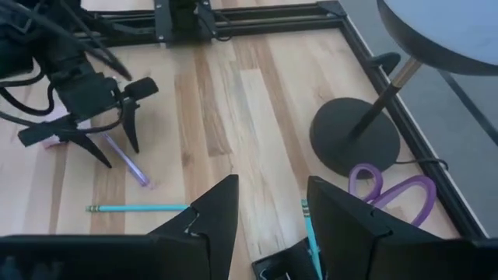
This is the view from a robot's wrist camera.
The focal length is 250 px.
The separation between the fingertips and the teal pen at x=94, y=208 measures 35.1 cm.
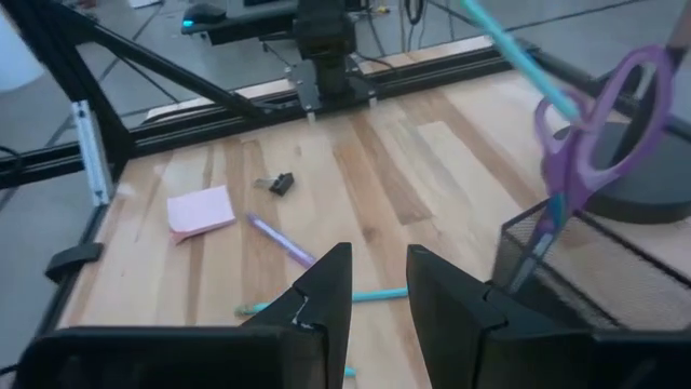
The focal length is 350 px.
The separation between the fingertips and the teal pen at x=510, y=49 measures 14.4 cm.
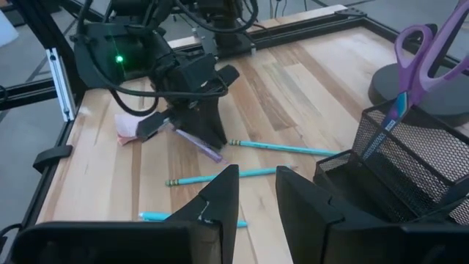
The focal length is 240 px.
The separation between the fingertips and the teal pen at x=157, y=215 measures 23.6 cm.
